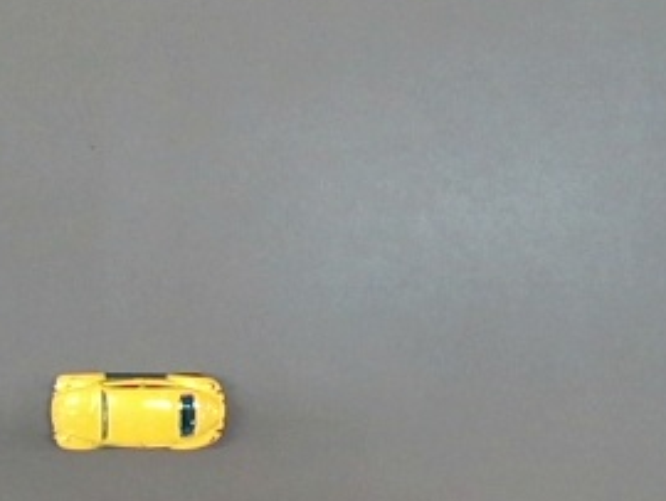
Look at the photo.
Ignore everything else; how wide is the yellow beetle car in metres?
0.045 m
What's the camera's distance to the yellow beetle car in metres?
0.571 m
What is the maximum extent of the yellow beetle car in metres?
0.101 m
